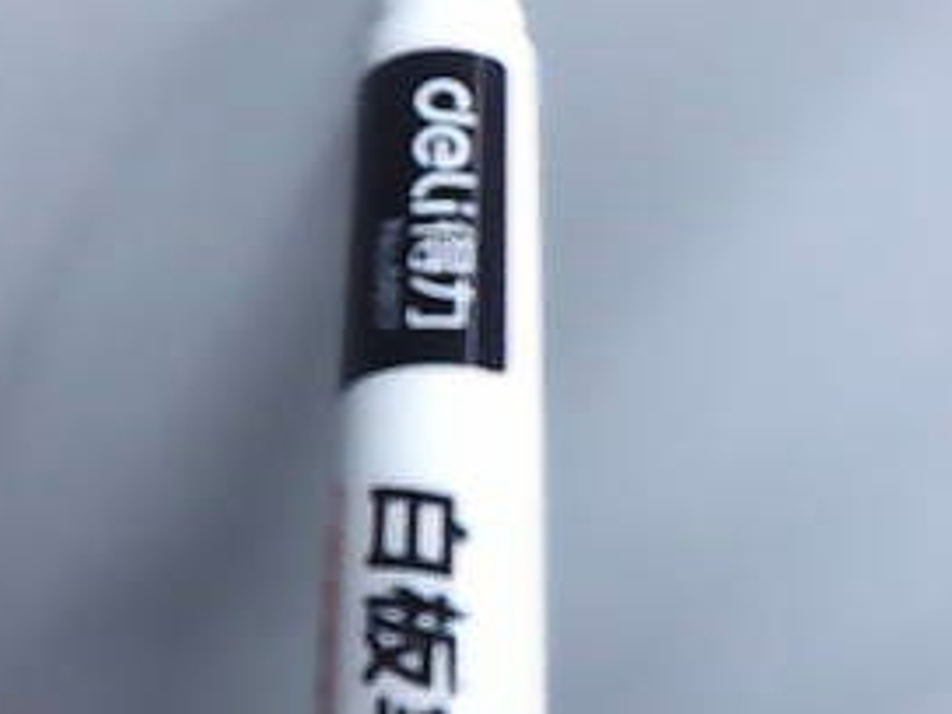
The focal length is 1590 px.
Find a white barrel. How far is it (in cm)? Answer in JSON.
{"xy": [432, 428], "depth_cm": 10.5}
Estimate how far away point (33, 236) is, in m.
0.194
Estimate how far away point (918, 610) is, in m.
0.196
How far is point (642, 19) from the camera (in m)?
0.151
